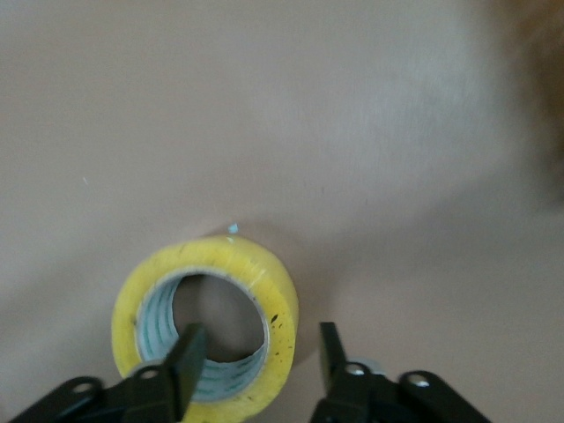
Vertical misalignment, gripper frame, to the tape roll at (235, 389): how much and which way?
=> 4.2 cm down in the tool frame.
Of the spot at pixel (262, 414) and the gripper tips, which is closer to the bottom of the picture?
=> The spot at pixel (262, 414) is nearer the bottom of the picture than the gripper tips.
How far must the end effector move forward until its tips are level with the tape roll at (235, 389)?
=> That'd be 2.0 cm.
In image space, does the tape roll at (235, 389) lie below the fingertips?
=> Yes.
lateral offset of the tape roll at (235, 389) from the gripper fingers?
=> 1.6 cm to the left to line up with the tape roll at (235, 389).
